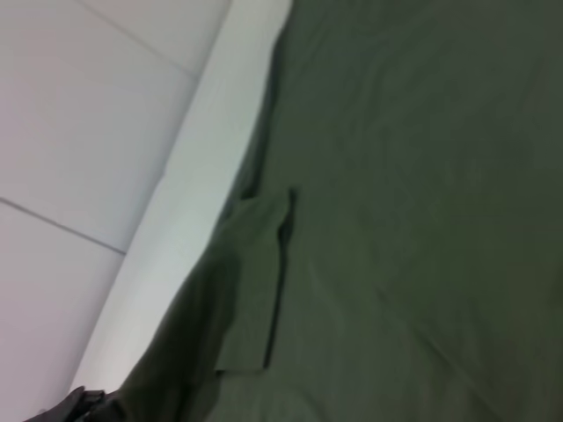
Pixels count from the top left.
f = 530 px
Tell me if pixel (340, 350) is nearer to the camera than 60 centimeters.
yes
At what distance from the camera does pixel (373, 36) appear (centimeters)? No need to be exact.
~55 centimeters
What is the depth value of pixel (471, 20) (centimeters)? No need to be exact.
~42 centimeters
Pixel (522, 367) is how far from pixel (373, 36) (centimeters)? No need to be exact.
~38 centimeters
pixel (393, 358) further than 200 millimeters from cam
yes
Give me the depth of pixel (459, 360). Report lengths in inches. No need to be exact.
~12 inches
